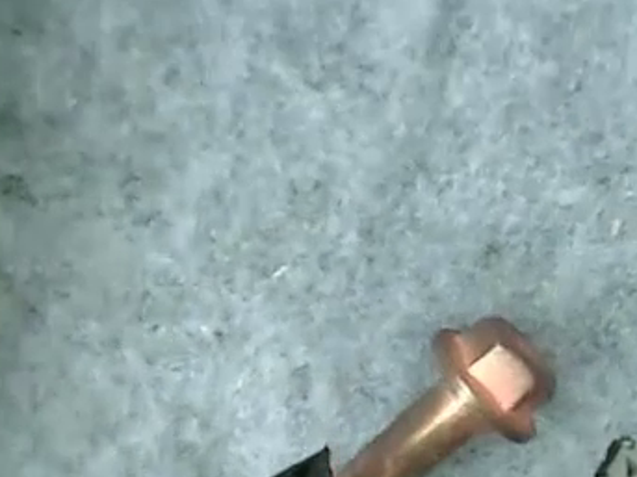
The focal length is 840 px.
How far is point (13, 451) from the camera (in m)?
0.13
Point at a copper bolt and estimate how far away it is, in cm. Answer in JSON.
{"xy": [465, 411], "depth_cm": 12.6}
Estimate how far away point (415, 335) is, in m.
0.13
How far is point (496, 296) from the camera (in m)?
0.13
